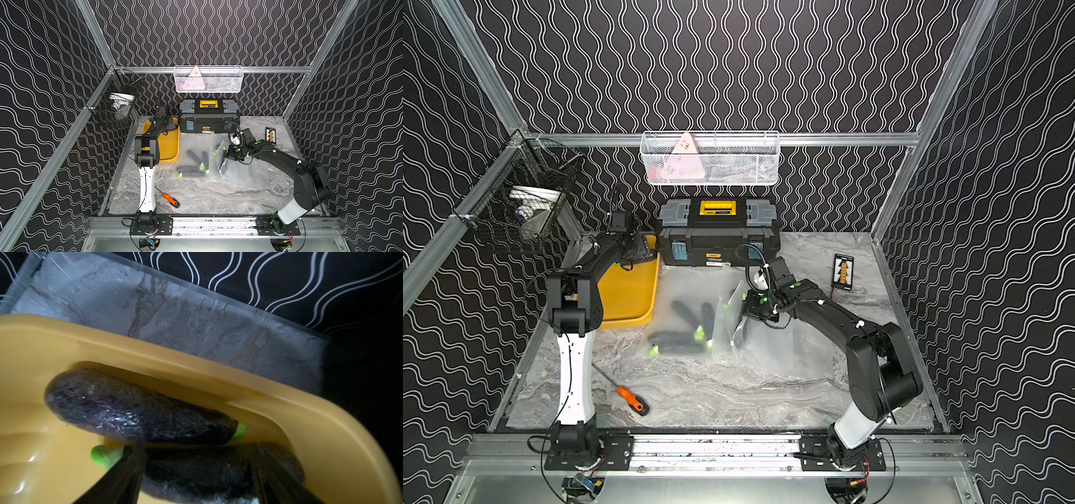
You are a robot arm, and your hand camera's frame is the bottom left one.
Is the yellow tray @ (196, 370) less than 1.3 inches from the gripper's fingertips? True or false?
false

